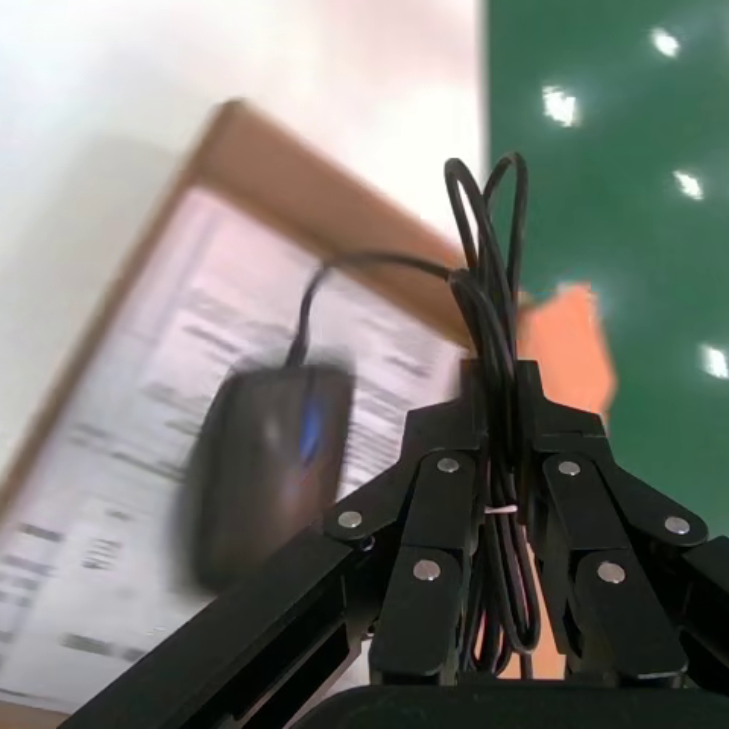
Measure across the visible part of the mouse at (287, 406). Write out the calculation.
Real size: about 5.4 cm
Edges: (230, 376), (346, 438)
Size in the image = sqrt((346 - 230)^2 + (438 - 376)^2) = 132 px
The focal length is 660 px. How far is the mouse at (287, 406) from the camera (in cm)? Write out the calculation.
Depth = focal length * real size / size in the image = 660 * 5.4 / 132 = 27.0 cm
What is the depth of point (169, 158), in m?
0.300
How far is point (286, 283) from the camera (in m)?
0.314
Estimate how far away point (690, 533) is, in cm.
9.9
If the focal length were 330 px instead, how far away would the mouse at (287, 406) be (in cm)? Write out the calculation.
Depth = focal length * real size / size in the image = 330 * 5.4 / 132 = 13.5 cm
